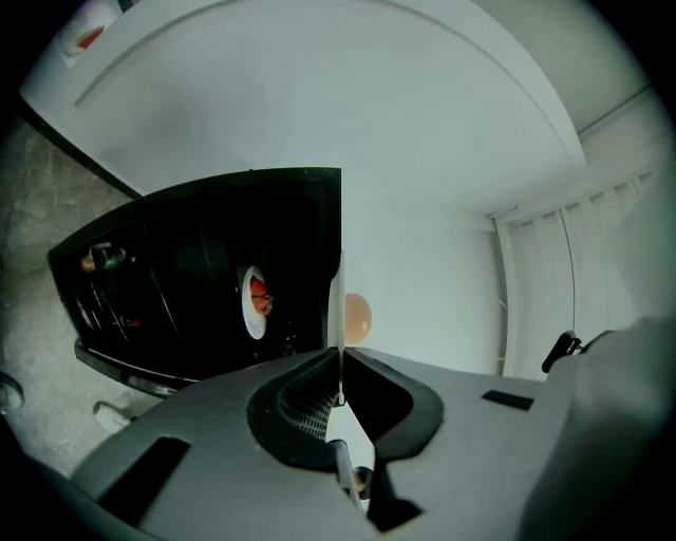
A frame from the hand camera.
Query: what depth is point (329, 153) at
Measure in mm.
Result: Roughly 530 millimeters from the viewpoint.
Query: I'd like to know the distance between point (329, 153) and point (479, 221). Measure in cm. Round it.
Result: I'd say 133 centimeters.
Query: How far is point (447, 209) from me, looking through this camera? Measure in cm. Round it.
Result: It's about 94 centimeters away.
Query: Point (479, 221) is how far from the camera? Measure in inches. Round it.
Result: Somewhere near 42 inches.
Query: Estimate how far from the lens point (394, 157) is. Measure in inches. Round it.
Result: It's roughly 22 inches from the lens.
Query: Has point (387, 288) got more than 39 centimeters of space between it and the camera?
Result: yes
